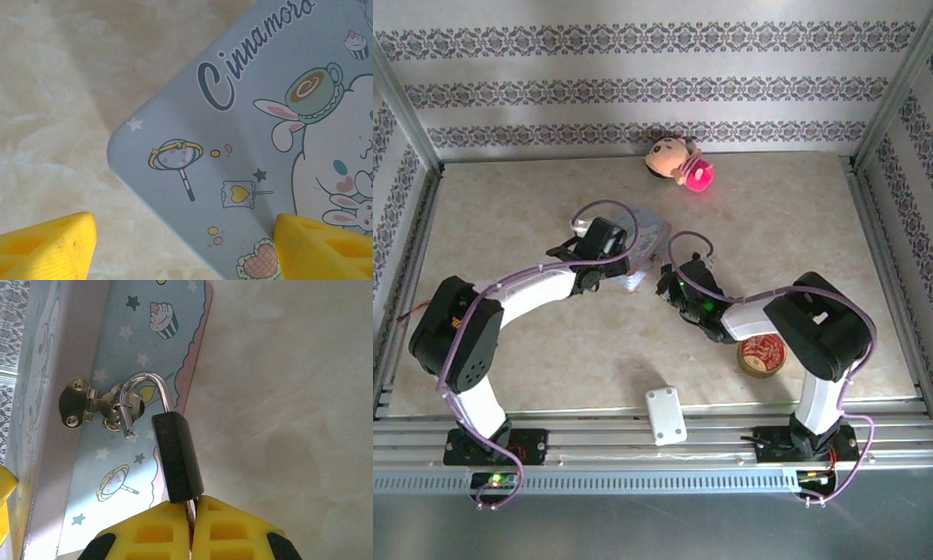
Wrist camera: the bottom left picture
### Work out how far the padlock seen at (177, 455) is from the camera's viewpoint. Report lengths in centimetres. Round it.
7 cm

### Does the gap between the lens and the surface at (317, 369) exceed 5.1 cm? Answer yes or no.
yes

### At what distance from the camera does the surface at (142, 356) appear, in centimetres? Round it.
11 cm

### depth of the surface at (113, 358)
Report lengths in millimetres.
100 mm

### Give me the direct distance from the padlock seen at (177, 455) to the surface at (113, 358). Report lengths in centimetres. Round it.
6 cm

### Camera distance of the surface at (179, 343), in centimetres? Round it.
12 cm

